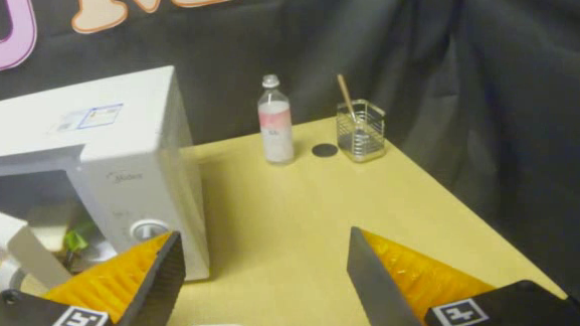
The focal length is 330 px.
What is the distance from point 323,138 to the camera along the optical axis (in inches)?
28.24

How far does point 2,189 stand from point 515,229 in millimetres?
1247

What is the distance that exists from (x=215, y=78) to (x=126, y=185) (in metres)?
0.435

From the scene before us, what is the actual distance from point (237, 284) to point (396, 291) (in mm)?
355

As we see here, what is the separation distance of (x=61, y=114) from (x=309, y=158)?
18.15 inches

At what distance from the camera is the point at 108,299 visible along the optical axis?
0.086 m

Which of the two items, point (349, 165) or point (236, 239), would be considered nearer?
point (236, 239)

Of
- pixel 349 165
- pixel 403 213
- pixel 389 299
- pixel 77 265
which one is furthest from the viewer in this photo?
pixel 349 165

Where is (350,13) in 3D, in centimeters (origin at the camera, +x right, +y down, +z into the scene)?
(14.2, -36.7, 63.8)

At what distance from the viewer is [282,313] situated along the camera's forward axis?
0.363 metres

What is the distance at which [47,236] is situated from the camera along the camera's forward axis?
35.8cm

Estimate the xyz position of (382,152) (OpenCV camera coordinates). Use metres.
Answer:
(0.185, -0.019, 0.631)

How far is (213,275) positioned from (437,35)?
0.781 metres

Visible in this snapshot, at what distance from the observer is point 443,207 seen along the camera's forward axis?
1.597 ft

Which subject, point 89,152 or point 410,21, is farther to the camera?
point 410,21

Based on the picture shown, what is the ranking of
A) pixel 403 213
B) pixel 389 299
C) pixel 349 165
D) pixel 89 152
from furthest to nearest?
pixel 349 165, pixel 403 213, pixel 89 152, pixel 389 299

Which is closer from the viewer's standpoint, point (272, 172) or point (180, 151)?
point (180, 151)

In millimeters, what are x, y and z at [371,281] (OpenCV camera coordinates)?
(33, 54, 119)

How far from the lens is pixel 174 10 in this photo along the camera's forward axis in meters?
0.533

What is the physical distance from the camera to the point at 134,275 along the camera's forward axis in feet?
0.344

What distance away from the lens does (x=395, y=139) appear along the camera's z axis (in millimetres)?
898

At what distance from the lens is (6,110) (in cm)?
37.0

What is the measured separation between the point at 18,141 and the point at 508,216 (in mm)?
1117
